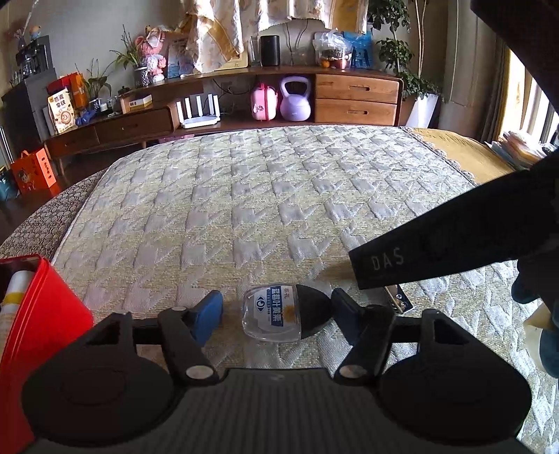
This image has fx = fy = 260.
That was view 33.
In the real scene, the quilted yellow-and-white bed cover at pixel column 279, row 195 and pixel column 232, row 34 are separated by 148.1 centimetres, point to point.
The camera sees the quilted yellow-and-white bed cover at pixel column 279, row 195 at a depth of 25.8 centimetres.
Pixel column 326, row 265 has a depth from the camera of 18.7 centimetres.
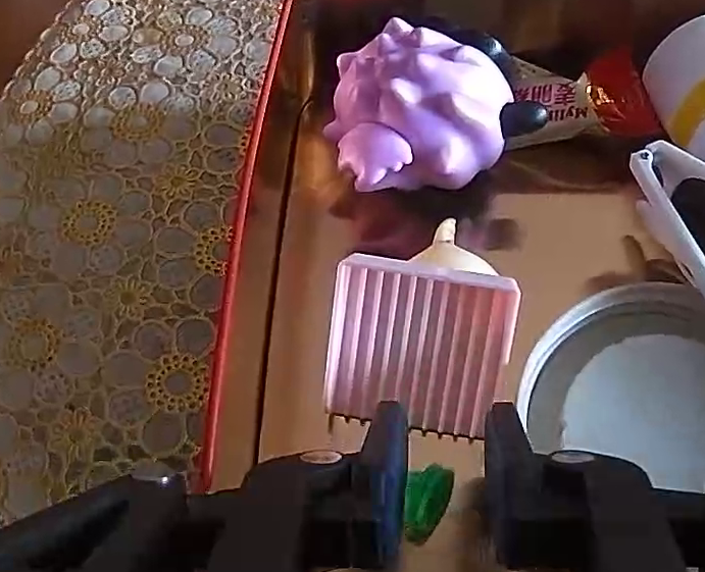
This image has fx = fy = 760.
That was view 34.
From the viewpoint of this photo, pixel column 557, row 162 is 23.5 centimetres away.
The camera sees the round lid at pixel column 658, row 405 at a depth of 16.9 centimetres.
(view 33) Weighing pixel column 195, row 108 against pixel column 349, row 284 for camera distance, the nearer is pixel column 349, row 284.
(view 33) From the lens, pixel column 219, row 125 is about 145.3 centimetres away.
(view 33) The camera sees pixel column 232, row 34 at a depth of 118.8 centimetres.
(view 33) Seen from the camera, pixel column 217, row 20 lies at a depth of 113.4 centimetres.
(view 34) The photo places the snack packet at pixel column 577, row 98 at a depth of 22.2 centimetres.
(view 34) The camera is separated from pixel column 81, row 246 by 23.5 centimetres.
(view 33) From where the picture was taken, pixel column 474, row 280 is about 16.4 centimetres away.
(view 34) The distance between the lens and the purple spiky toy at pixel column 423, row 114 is 19.4 centimetres.
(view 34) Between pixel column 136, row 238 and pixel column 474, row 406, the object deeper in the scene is pixel column 136, row 238.
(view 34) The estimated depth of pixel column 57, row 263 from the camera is 23.2 centimetres.
